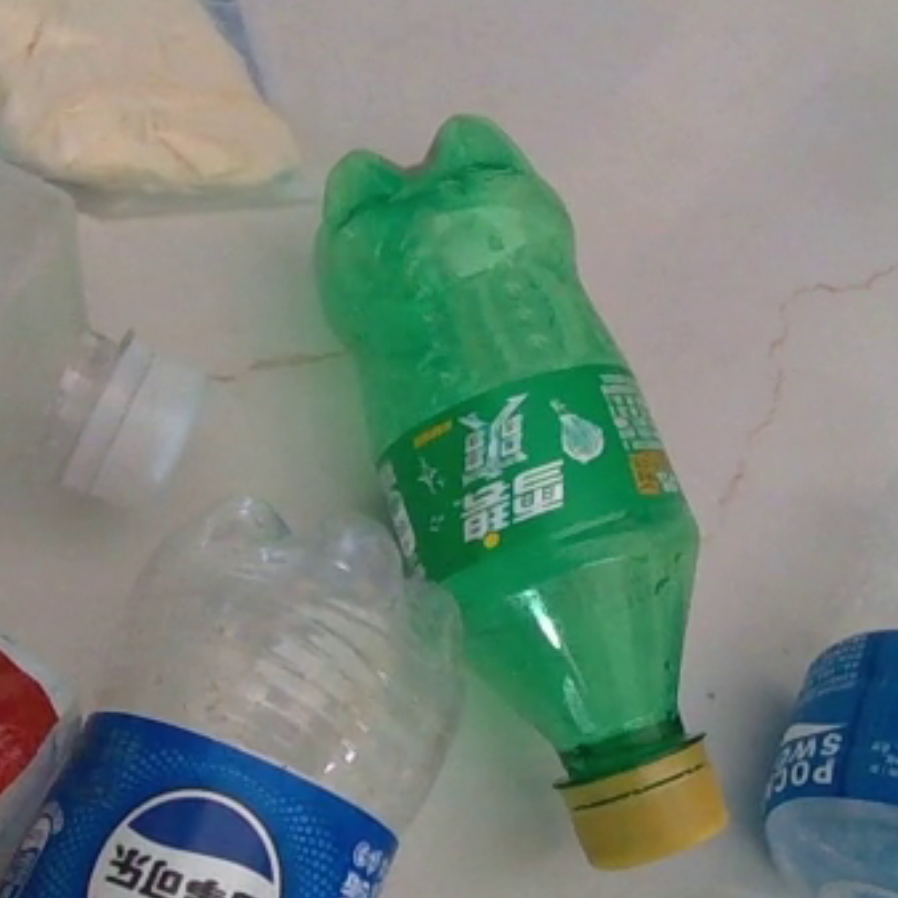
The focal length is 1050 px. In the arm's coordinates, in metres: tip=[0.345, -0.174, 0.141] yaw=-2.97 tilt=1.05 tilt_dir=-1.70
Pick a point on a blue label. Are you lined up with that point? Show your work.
Blue label: at (187, 896)
Where the gripper would land if it went straight down: (226, 869)
Error right in the picture ≈ -0.005 m
Error up in the picture ≈ -0.003 m
Picture right, in the arm's axes = (cos(yaw), sin(yaw)) = (cos(-2.97), sin(-2.97)) = (-0.985, -0.171)
Picture up, in the arm's axes = (-sin(yaw), cos(yaw)) = (0.171, -0.985)
Move = error right × picture right + error up × picture up = -0.005 × (-0.985, -0.171) + (-0.003) × (0.171, -0.985) = (0.004, 0.004) m
Target = tip + move = (0.345, -0.174) + (0.004, 0.004) = (0.349, -0.170) m
Distance to move = √(0.004² + 0.004²) = 0.006 m
Lined up (within 0.02 m)? 0.006 < 0.02, so yes
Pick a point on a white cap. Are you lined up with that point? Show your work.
White cap: at (134, 442)
Where the gripper would land if it went straight down: (226, 869)
Error right in the picture ≈ -0.019 m
Error up in the picture ≈ 0.070 m
Picture right, in the arm's axes = (cos(yaw), sin(yaw)) = (cos(-2.97), sin(-2.97)) = (-0.985, -0.171)
Picture up, in the arm's axes = (-sin(yaw), cos(yaw)) = (0.171, -0.985)
Move = error right × picture right + error up × picture up = -0.019 × (-0.985, -0.171) + 0.070 × (0.171, -0.985) = (0.031, -0.066) m
Target = tip + move = (0.345, -0.174) + (0.031, -0.066) = (0.376, -0.240) m
Distance to move = √(0.031² + (-0.066)²) = 0.073 m
Lined up (within 0.02 m)? 0.073 ≥ 0.02, so no
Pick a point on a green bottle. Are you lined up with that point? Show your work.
Green bottle: at (535, 498)
Where the gripper would land if it went straight down: (226, 869)
Error right in the picture ≈ 0.053 m
Error up in the picture ≈ 0.068 m
Picture right, in the arm's axes = (cos(yaw), sin(yaw)) = (cos(-2.97), sin(-2.97)) = (-0.985, -0.171)
Picture up, in the arm's axes = (-sin(yaw), cos(yaw)) = (0.171, -0.985)
Move = error right × picture right + error up × picture up = 0.053 × (-0.985, -0.171) + 0.068 × (0.171, -0.985) = (-0.041, -0.076) m
Target = tip + move = (0.345, -0.174) + (-0.041, -0.076) = (0.304, -0.250) m
Distance to move = √((-0.041)² + (-0.076)²) = 0.086 m
Lined up (within 0.02 m)? 0.086 ≥ 0.02, so no
